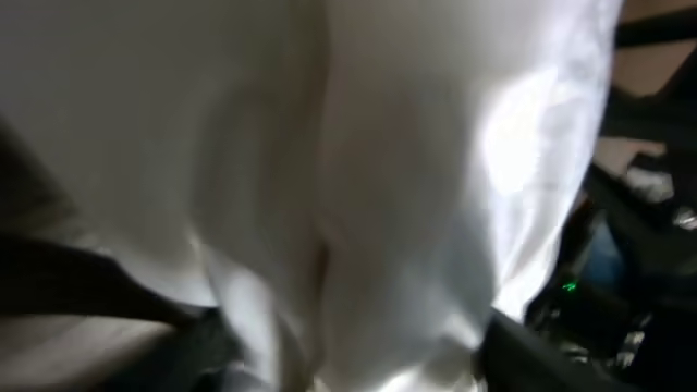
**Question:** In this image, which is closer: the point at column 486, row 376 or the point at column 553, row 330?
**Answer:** point at column 486, row 376

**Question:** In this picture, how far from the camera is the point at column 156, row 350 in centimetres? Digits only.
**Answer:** 6.6

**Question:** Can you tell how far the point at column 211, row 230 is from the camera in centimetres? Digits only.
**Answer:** 7.7

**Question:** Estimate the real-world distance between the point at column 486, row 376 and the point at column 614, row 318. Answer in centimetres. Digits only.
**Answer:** 31.7

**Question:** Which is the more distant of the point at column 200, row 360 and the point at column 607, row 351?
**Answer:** point at column 607, row 351

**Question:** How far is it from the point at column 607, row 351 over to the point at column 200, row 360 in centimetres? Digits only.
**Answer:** 37.3

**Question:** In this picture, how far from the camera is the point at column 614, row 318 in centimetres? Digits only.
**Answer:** 31.9

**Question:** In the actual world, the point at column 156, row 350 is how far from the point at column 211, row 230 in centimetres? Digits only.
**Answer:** 2.5

